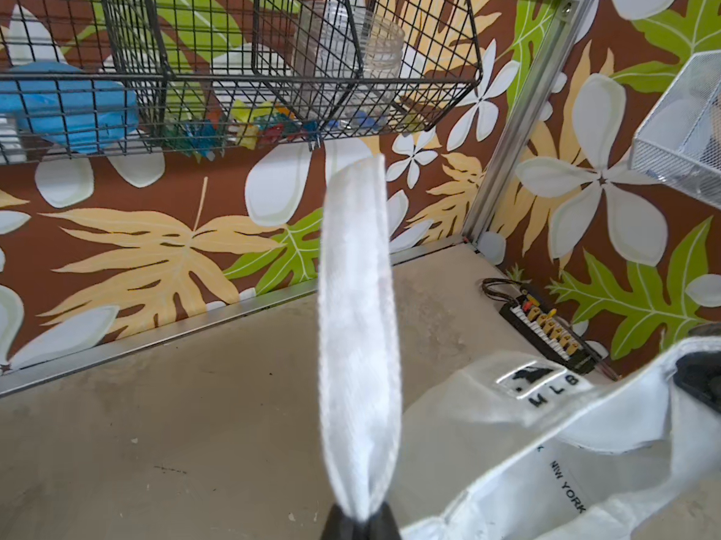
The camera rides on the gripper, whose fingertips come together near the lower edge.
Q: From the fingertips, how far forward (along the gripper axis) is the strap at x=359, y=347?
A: 0.7 centimeters.
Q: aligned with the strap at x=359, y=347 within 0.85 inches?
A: No.
